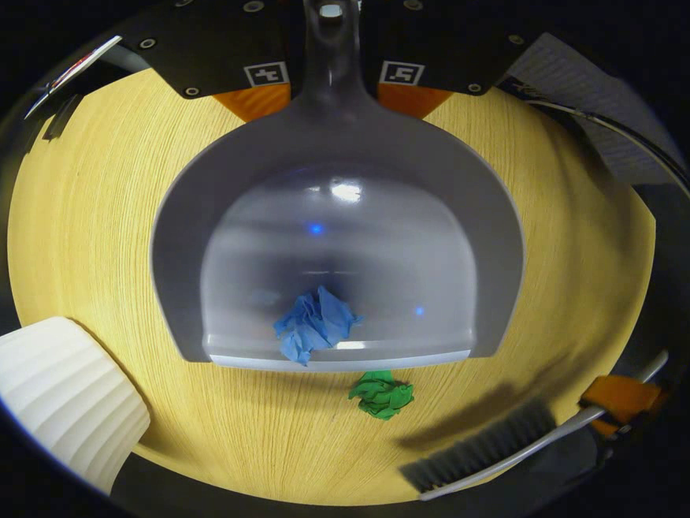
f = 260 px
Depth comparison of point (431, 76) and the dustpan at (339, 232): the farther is the dustpan at (339, 232).
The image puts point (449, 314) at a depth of 0.174m.
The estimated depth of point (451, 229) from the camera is 0.161m.
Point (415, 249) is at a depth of 0.167m.
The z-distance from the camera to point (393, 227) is 0.164m.
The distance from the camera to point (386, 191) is 0.156m.
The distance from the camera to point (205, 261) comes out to 0.159m.
